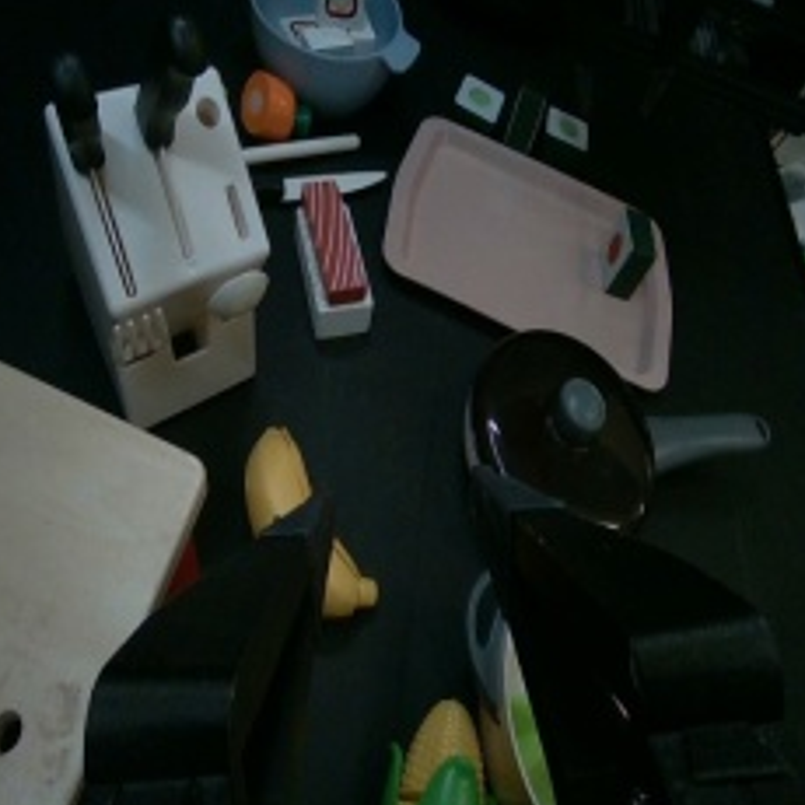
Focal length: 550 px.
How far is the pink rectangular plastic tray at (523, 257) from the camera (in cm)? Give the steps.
Actual size ≈ 22.8 cm
Edge pixels: (394, 184), (670, 313)
Size in the image = √((670 - 394)² + (313 - 184)²) = 305 px
Depth = focal length × actual size / size in the image = 550 × 22.8 / 305 = 41.1 cm
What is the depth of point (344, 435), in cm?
33.8
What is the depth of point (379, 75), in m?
0.430
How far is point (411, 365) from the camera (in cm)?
36.8
